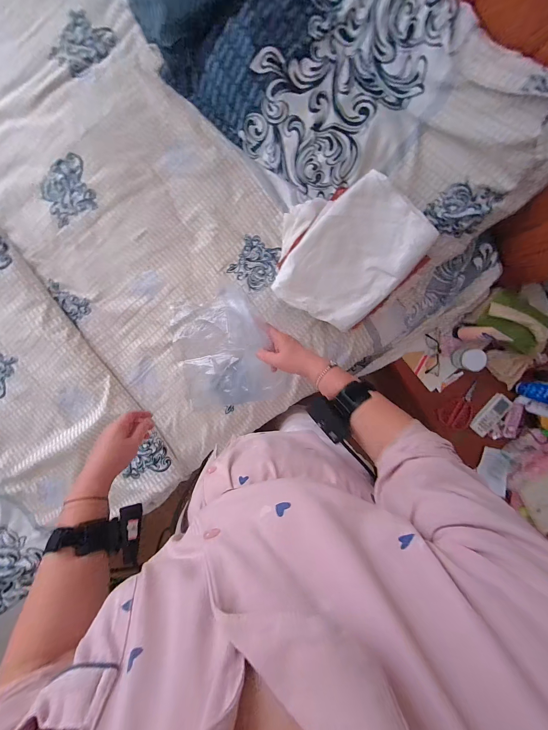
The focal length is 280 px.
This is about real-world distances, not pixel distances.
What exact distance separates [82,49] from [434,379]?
1178 millimetres

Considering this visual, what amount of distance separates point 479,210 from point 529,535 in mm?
607

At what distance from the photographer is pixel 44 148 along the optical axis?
2.081 feet

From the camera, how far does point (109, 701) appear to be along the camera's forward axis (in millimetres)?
154

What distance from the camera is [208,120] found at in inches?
25.37

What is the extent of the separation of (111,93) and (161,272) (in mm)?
403

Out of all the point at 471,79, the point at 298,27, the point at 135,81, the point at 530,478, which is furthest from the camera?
the point at 530,478

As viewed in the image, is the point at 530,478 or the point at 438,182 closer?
the point at 438,182

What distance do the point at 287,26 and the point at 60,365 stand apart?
34.80 inches

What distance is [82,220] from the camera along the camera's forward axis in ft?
2.206

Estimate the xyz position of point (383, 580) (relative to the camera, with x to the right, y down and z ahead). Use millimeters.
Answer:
(71, 139, 178)

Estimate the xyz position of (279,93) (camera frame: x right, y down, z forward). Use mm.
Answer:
(12, -573, 583)

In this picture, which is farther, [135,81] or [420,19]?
[135,81]

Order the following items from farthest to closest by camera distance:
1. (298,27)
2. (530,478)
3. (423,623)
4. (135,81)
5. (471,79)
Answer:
(530,478), (135,81), (298,27), (471,79), (423,623)

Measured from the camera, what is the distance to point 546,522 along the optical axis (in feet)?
2.779

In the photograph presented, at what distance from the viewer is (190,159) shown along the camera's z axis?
65.9cm

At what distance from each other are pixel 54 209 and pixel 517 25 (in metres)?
0.929

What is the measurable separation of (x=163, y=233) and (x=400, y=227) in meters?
0.547

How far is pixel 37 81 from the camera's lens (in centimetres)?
62.8

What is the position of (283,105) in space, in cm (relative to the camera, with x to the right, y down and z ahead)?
(2.1, -55.3, 58.9)

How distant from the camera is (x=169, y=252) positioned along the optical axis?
0.690 metres

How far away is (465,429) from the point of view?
808mm
